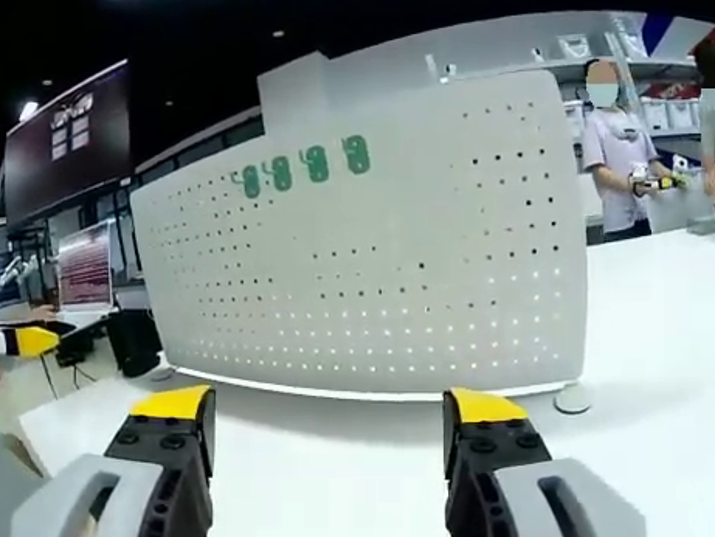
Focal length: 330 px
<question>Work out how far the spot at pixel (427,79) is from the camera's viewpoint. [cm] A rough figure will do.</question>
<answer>251 centimetres from the camera.</answer>
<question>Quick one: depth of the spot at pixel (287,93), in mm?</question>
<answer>2740 millimetres from the camera.</answer>
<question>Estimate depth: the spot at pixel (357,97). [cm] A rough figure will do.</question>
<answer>The camera is 276 centimetres from the spot at pixel (357,97).</answer>
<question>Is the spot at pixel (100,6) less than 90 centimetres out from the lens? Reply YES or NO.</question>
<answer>NO</answer>
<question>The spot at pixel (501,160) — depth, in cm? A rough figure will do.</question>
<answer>31 centimetres or so.</answer>
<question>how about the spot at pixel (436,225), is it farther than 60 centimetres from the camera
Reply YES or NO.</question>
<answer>NO</answer>
